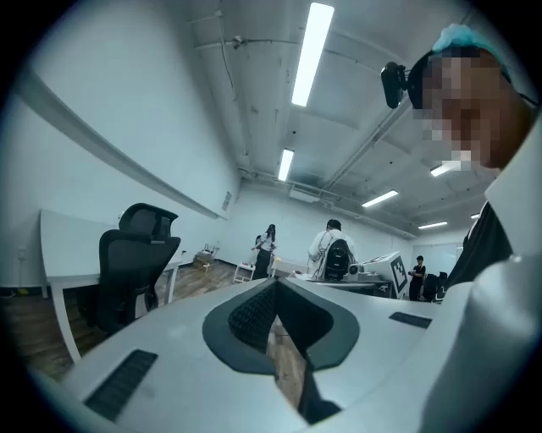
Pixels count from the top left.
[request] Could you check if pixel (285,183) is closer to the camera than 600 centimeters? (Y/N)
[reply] Y.
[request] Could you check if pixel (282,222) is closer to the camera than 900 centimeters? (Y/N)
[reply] Y.
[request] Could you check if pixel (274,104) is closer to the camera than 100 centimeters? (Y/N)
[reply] N.
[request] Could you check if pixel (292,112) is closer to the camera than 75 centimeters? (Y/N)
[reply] N.
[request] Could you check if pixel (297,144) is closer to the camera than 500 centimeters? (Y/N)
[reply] Y.
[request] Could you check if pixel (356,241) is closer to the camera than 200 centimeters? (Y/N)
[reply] N.
